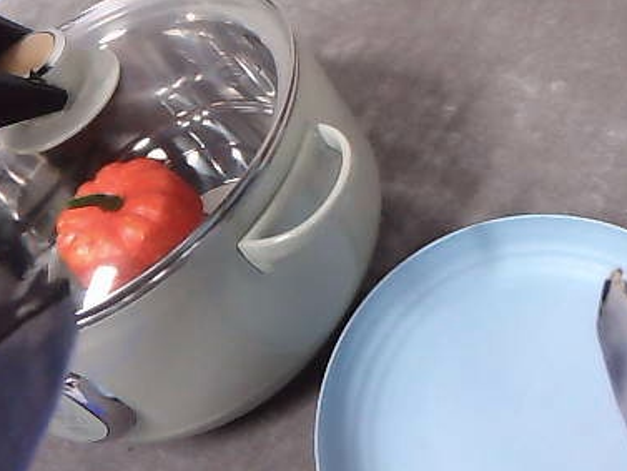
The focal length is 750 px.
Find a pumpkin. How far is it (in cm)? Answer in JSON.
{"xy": [128, 222], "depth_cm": 39.2}
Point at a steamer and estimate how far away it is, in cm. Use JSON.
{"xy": [210, 257], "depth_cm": 32.0}
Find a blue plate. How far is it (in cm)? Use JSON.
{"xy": [529, 398], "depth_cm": 35.2}
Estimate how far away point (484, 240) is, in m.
0.393
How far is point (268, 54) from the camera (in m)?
0.410
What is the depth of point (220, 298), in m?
0.332
